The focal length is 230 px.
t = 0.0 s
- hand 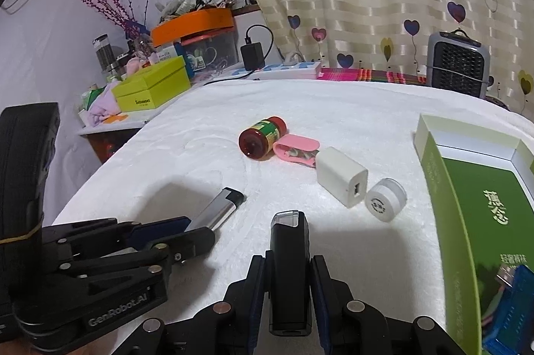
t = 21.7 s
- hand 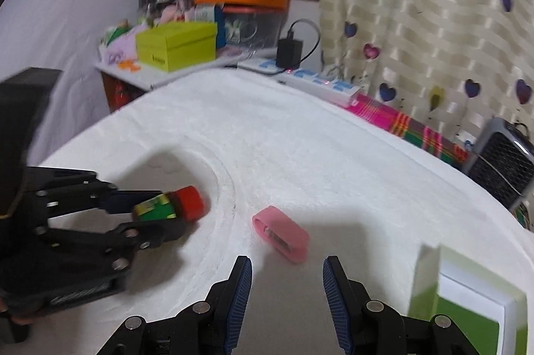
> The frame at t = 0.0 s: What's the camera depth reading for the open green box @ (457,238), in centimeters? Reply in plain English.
Somewhere near 10.8 centimetres.
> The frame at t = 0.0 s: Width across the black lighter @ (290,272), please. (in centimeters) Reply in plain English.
Roughly 1.8 centimetres.
